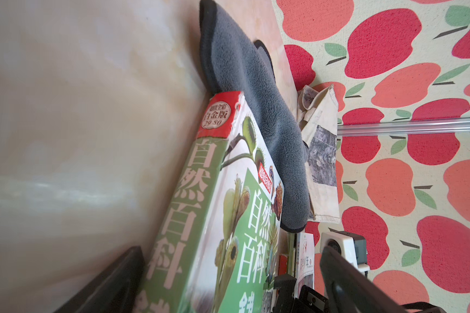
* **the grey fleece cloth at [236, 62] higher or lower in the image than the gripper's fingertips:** Higher.
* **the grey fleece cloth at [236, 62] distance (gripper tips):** 4.8 inches.
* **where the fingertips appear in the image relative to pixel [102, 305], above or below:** Above.
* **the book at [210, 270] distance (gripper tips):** 0.5 inches.
